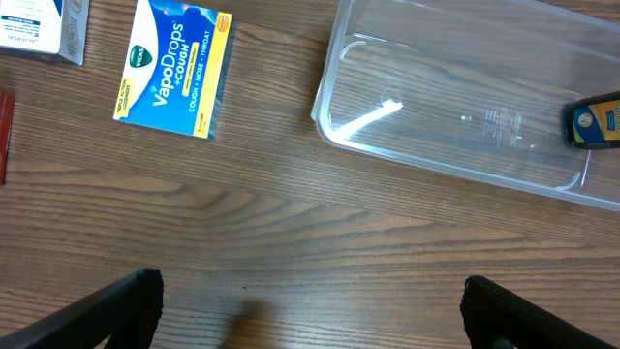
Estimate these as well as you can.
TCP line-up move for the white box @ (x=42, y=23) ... Left 22 cm; up 7 cm.
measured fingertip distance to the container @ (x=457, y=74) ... 31 cm.
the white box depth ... 25 cm.
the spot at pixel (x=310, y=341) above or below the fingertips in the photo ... Below.
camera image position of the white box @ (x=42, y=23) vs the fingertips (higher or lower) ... Higher.
